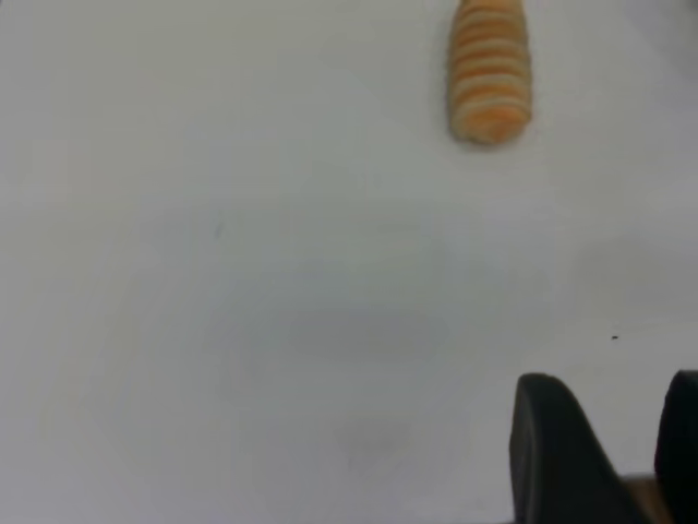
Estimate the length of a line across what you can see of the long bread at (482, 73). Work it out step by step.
Physical size ≈ 6.5 cm
Edges: (447, 73), (531, 73)
Size in the image = 531 − 447 = 84 px
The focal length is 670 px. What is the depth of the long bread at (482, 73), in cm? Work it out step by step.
Depth = focal length × physical size / size in the image = 670 × 6.5 / 84 = 51.8 cm
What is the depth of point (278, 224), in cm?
50.4
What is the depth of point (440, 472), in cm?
42.1
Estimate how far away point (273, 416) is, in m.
0.44
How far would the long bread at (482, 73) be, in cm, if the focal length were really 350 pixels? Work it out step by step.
Depth = focal length × physical size / size in the image = 350 × 6.5 / 84 = 27.1 cm
